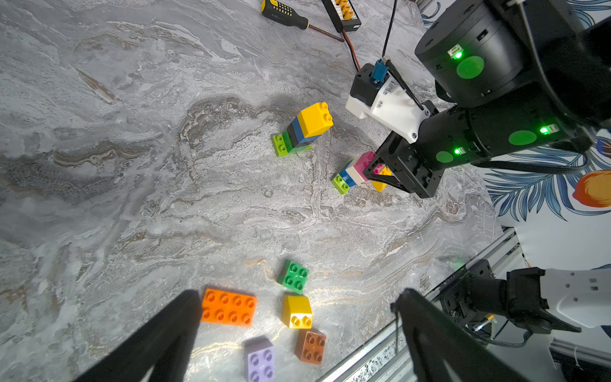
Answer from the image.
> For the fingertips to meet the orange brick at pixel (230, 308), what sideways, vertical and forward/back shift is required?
Left: 84 mm; down: 154 mm; forward: 100 mm
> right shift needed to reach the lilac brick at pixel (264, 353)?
No
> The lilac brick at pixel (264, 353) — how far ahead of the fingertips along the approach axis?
77 mm
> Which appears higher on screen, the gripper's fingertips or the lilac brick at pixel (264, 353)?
The gripper's fingertips
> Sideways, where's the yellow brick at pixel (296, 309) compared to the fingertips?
Left: 6 mm
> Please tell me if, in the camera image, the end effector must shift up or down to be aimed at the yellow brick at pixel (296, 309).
Down
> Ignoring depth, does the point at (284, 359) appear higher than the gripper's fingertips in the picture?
No
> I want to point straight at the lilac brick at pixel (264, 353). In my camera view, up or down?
Down
